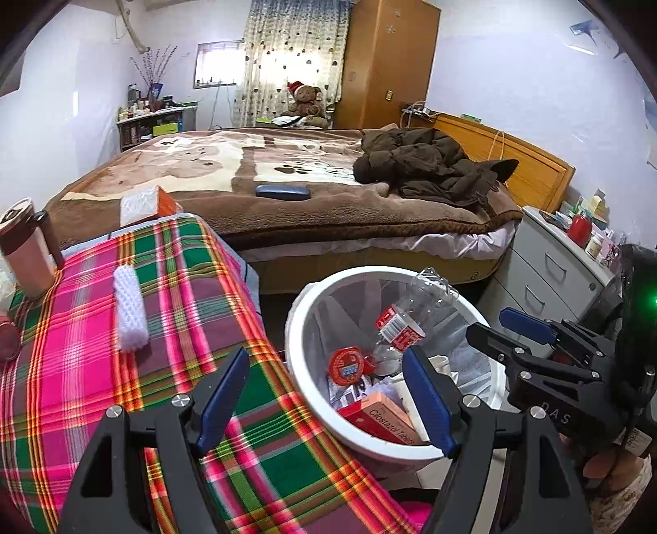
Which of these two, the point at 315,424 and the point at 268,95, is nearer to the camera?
the point at 315,424

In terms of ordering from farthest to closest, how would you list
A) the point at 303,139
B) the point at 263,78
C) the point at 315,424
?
1. the point at 263,78
2. the point at 303,139
3. the point at 315,424

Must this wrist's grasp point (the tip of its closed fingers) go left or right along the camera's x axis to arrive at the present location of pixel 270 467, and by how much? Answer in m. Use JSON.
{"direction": "left", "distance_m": 0.037}

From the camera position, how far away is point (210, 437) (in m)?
0.07

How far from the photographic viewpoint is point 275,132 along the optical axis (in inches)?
57.63

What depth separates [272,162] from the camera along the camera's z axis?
2.953 ft

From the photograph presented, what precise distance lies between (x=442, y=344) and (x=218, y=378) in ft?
1.04

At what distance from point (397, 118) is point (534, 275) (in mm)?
1668

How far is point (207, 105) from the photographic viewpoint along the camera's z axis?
6.087ft

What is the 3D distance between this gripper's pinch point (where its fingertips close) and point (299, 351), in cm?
9.4

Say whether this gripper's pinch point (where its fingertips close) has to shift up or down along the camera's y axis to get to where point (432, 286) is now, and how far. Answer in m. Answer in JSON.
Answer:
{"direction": "up", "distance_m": 0.032}

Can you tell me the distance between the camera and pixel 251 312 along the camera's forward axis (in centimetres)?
26.1

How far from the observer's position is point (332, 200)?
0.59 meters

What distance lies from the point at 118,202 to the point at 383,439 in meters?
0.80

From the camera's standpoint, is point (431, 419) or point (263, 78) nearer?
point (431, 419)

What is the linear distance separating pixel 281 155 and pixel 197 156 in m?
0.37

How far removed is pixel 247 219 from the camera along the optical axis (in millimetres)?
512

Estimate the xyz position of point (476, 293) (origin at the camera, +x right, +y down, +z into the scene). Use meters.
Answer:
(0.608, 0.035, 0.884)

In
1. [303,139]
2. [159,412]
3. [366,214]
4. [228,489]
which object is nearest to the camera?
[159,412]

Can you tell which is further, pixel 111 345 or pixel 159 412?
pixel 111 345

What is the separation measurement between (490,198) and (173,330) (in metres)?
0.95

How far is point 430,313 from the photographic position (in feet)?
1.10

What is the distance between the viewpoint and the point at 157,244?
0.31m

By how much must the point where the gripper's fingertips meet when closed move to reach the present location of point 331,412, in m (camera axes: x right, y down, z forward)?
(0.006, 0.063, 0.046)

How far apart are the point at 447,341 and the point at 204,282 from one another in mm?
321

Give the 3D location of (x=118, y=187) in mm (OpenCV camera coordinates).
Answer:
(-676, -315, 576)

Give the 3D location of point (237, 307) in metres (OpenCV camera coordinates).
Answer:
(-0.089, 0.024, 0.250)
